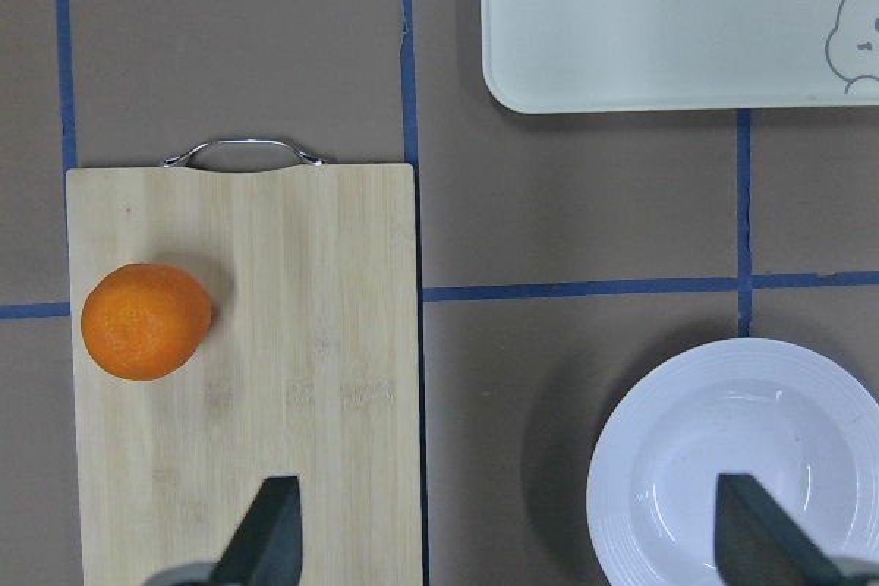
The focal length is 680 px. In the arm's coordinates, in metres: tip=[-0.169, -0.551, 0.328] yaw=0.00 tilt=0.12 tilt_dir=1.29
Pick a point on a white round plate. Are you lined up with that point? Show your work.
White round plate: pixel (762, 408)
Going straight down, the gripper lands at: (455, 328)
Error right in the image ≈ 0.221 m
Error up in the image ≈ -0.061 m
Image right, in the arm's axes = (cos(yaw), sin(yaw)) = (cos(0.00), sin(0.00)) = (1.000, 0.000)
Image up, in the arm's axes = (-sin(yaw), cos(yaw)) = (0.000, 1.000)
Move = error right × image right + error up × image up = 0.221 × (1.000, 0.000) + (-0.061) × (0.000, 1.000) = (0.221, -0.061) m
New position = tip + move = (-0.169, -0.551) + (0.221, -0.061) = (0.052, -0.612) m
Distance to move = √(0.221² + (-0.061)²) = 0.229 m
Lined up (within 0.02 m)? 0.229 ≥ 0.02, so no
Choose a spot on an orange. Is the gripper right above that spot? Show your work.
Orange: pixel (147, 312)
Going straight down, the gripper lands at: (455, 328)
Error right in the image ≈ -0.189 m
Error up in the image ≈ 0.022 m
Image right, in the arm's axes = (cos(yaw), sin(yaw)) = (cos(0.00), sin(0.00)) = (1.000, 0.000)
Image up, in the arm's axes = (-sin(yaw), cos(yaw)) = (0.000, 1.000)
Move = error right × image right + error up × image up = -0.189 × (1.000, 0.000) + 0.022 × (0.000, 1.000) = (-0.189, 0.022) m
New position = tip + move = (-0.169, -0.551) + (-0.189, 0.022) = (-0.358, -0.529) m
Distance to move = √((-0.189)² + 0.022²) = 0.190 m
Lined up (within 0.02 m)? 0.190 ≥ 0.02, so no
